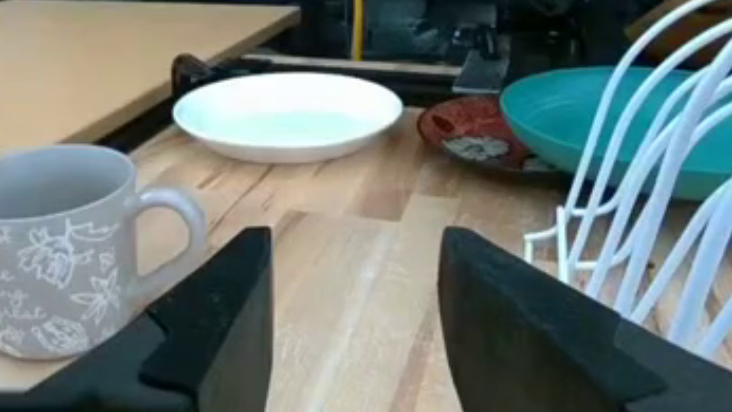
- distance from camera to point [466, 191]: 22 in
- point [532, 113] to point [273, 182] dist: 10 in
- line length point [320, 11] to point [324, 277]: 73 in
- farther from lens, point [273, 182] or point [345, 358]: point [273, 182]
- true distance point [345, 358] to point [466, 191]: 9 in
- point [320, 11] or point [324, 277] nearer camera: point [324, 277]
- point [532, 113] depth from viewpoint: 25 in
- point [580, 28] camera depth: 29 in
